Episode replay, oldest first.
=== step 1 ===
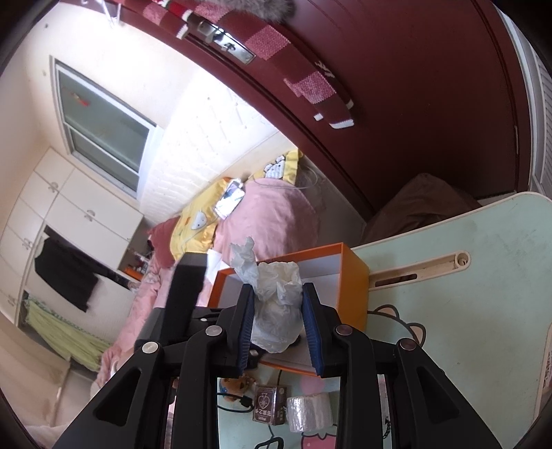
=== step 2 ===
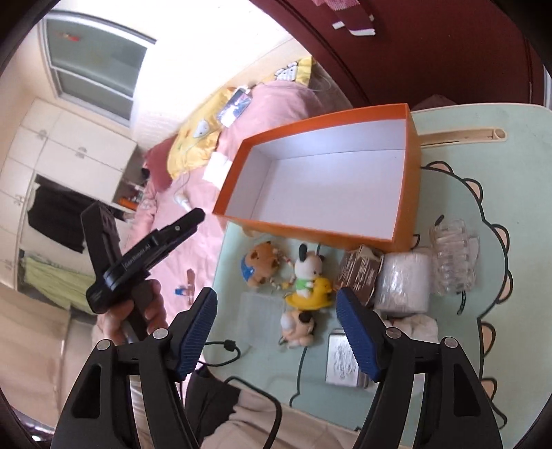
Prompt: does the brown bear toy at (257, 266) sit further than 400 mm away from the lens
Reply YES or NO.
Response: NO

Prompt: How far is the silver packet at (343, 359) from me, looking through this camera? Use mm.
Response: approx. 154 mm

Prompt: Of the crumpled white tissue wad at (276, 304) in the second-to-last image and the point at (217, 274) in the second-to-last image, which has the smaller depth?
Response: the crumpled white tissue wad at (276, 304) in the second-to-last image

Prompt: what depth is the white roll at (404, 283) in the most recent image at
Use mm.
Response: approx. 126 mm

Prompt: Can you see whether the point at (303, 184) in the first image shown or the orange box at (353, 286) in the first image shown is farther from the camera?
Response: the point at (303, 184) in the first image shown

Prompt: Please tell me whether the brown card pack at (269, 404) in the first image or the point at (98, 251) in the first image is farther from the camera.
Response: the point at (98, 251) in the first image

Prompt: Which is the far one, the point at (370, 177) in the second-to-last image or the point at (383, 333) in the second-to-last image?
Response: the point at (370, 177) in the second-to-last image

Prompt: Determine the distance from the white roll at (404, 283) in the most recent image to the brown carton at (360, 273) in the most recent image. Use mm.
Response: approx. 34 mm

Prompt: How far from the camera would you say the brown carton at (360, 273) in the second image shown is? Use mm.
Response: approx. 146 mm

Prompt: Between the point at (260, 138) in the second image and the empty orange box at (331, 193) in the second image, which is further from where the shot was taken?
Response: the point at (260, 138) in the second image

